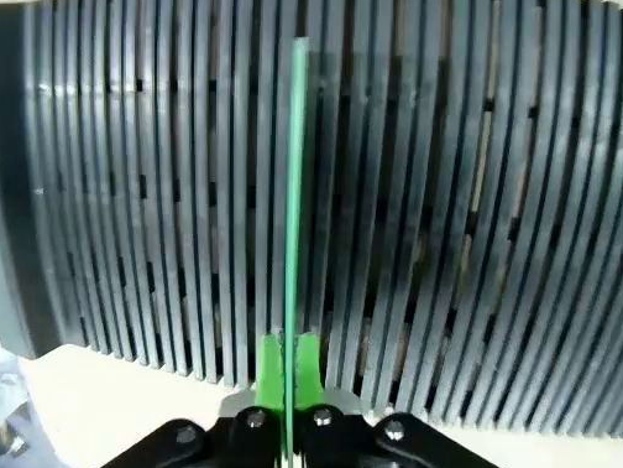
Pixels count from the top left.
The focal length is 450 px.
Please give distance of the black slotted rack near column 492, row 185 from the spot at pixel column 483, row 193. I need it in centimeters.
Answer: 0.4 centimeters
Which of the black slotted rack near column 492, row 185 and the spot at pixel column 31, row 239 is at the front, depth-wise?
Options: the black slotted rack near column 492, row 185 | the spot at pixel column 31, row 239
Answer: the black slotted rack near column 492, row 185
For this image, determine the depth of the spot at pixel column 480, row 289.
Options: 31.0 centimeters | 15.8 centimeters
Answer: 15.8 centimeters
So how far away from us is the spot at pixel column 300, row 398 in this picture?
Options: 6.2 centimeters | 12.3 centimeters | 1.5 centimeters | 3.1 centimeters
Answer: 12.3 centimeters
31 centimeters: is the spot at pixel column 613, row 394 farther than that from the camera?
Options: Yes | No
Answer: No
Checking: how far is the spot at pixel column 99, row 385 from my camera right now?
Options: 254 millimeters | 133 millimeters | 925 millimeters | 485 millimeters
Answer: 254 millimeters
